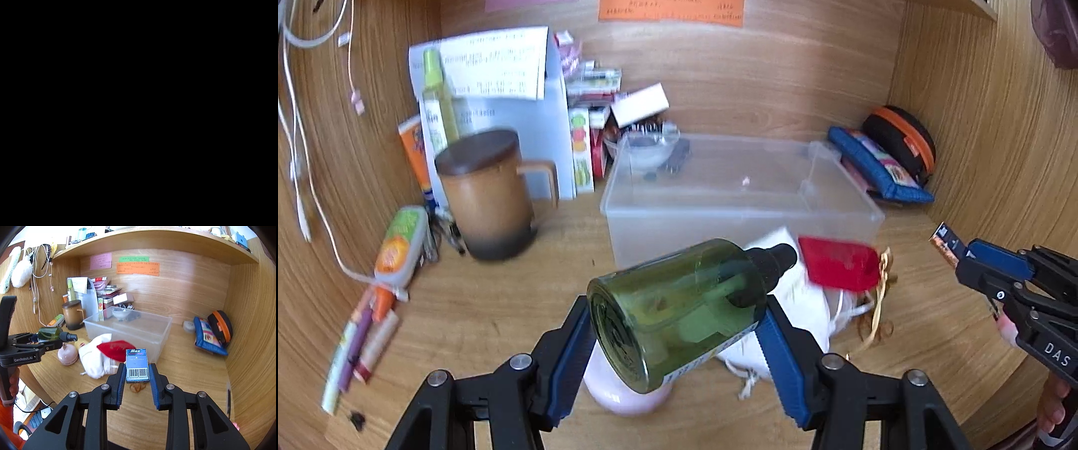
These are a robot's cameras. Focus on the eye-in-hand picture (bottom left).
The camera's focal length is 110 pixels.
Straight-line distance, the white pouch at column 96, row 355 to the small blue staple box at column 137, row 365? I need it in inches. 4.7
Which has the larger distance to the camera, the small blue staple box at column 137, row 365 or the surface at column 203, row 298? surface at column 203, row 298
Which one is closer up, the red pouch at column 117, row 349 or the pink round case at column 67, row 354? red pouch
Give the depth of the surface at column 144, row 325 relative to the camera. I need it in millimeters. 401
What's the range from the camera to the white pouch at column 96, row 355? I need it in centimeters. 21.0
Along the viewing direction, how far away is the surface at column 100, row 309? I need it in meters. 0.446
